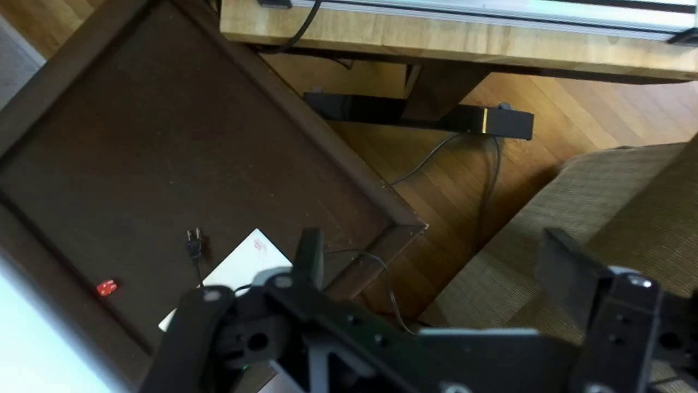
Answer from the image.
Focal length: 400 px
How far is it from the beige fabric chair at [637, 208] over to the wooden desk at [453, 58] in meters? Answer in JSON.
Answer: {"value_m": 0.383}
